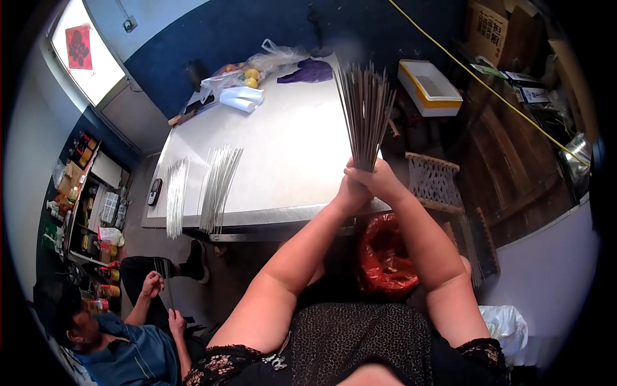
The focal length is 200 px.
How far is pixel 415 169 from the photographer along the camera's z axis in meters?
0.745

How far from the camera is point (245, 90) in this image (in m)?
0.676

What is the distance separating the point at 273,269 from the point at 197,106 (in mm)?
866

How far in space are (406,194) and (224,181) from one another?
1.601 ft

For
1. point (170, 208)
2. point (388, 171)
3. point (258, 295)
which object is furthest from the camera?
point (170, 208)

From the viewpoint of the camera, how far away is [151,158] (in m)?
1.478

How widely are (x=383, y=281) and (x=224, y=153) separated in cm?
69.4

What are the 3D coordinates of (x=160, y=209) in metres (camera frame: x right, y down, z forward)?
(-0.522, 0.083, 0.565)

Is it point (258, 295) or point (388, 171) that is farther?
point (388, 171)

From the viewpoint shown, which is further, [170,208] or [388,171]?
[170,208]

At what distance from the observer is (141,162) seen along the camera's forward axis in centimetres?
160.1

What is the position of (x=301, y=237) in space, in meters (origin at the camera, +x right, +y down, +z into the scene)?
(-0.008, 0.095, 0.358)

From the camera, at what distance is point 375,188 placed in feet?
1.153

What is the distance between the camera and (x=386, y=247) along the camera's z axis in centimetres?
83.2

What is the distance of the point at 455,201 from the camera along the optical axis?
0.644 m

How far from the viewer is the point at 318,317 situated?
25.4 cm

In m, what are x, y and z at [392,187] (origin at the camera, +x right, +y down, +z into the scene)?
(0.160, 0.001, 0.338)

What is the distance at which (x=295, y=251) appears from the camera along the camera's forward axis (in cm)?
33.8

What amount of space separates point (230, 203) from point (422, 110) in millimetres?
882

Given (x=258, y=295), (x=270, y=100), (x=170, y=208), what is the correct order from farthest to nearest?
(x=270, y=100) > (x=170, y=208) > (x=258, y=295)

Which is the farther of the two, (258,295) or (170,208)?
(170,208)

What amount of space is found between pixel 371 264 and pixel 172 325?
0.735 m

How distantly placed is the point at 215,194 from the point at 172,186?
0.735ft
